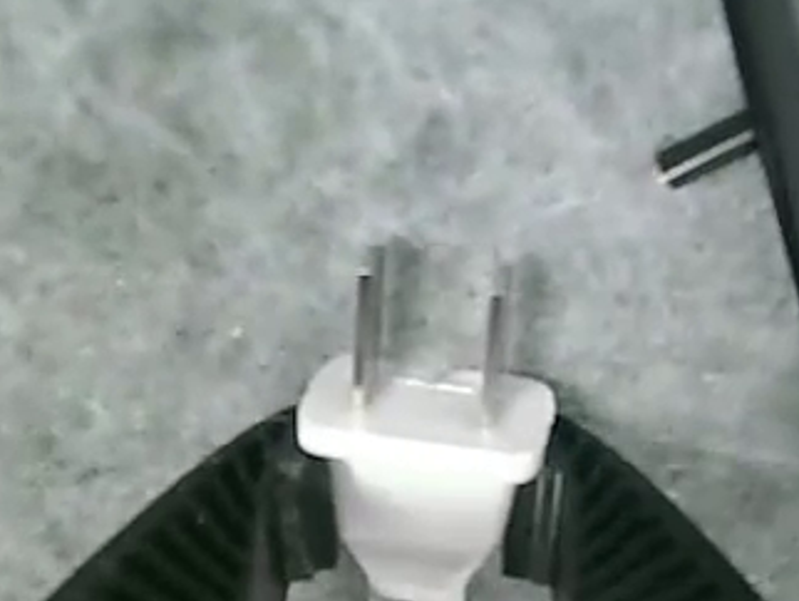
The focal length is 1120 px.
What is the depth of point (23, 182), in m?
0.11
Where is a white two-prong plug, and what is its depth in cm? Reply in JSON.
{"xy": [435, 458], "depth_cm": 10.8}
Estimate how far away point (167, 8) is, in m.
0.10
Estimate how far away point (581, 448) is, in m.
0.12
